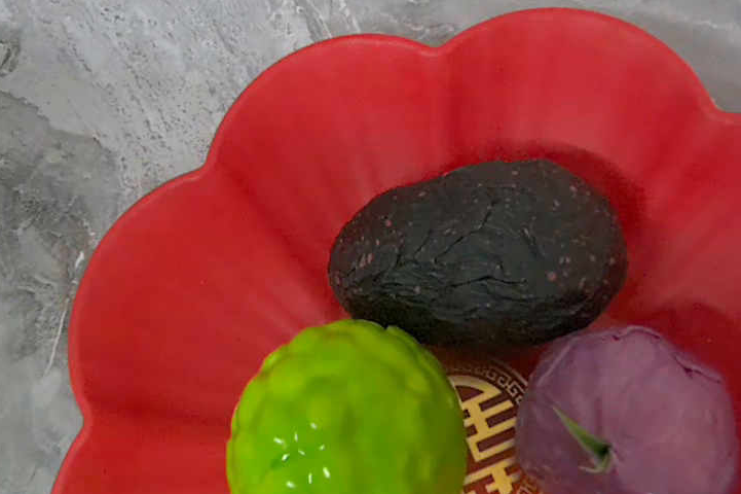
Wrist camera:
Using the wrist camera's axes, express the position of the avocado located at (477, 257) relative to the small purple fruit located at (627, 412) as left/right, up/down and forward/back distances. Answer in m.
left by 0.034, up by 0.038 and forward by 0.025
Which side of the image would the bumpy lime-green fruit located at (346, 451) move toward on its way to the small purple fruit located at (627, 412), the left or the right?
right
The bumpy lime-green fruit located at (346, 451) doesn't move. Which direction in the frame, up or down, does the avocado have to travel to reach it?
down
